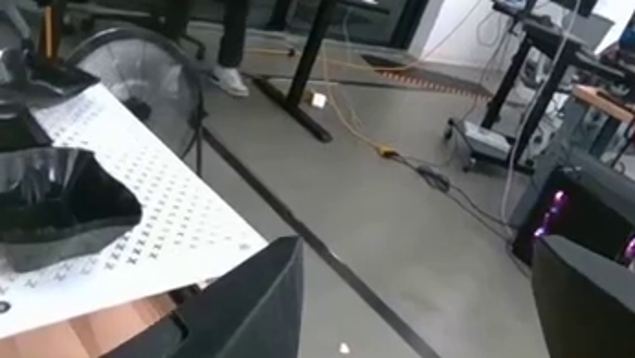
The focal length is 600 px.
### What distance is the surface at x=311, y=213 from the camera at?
Around 2.590 m.

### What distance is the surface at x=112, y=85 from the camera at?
Around 1.992 m.

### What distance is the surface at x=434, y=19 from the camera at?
Around 5.181 m.

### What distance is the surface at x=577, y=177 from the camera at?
Around 2.644 m.

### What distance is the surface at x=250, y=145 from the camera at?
Around 2.965 m.

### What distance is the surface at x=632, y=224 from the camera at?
Around 2.434 m.

